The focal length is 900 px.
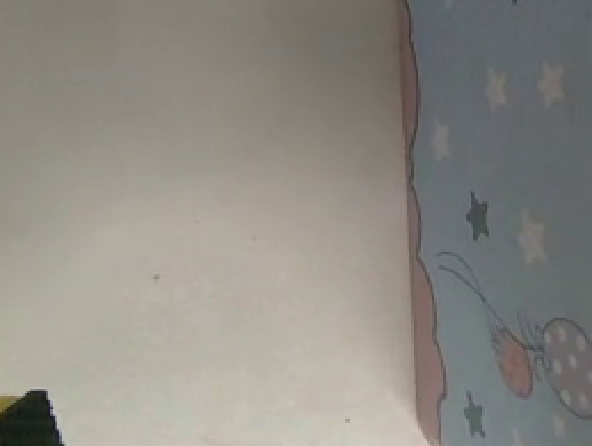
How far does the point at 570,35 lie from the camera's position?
3.64 inches

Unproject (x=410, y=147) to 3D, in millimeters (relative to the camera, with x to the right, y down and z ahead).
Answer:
(18, -12, 142)

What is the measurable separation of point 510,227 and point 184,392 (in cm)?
5.7

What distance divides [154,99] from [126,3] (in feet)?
0.046

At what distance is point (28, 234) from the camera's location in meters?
0.132

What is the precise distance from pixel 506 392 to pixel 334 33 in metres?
0.059

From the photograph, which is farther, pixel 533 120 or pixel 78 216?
pixel 78 216

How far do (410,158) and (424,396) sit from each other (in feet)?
0.130

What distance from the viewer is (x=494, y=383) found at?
0.124 meters

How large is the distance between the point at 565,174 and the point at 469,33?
0.093 ft

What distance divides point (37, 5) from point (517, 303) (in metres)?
0.075

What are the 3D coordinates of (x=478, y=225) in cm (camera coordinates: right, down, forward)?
(2.5, 0.0, 12.1)

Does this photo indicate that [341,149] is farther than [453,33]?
Yes

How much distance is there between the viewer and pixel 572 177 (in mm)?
96

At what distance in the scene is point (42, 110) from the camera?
0.129 m

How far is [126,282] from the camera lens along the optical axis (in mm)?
137

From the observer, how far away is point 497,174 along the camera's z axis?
114 millimetres

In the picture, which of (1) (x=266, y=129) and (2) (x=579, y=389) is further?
(1) (x=266, y=129)

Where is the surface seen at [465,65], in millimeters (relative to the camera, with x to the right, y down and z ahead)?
(23, -21, 118)

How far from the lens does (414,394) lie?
0.154m

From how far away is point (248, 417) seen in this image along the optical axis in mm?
146
